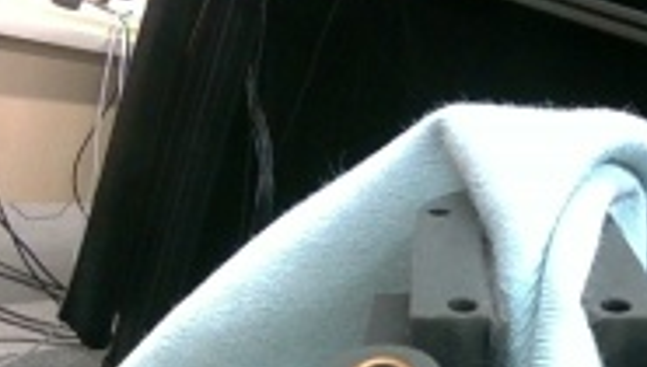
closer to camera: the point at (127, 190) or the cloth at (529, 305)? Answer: I'd say the cloth at (529, 305).
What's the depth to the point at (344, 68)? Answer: Roughly 1.29 m from the viewpoint.
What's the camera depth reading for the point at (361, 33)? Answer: 1.26 m or so.
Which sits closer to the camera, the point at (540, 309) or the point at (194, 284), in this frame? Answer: Pretty sure it's the point at (540, 309).
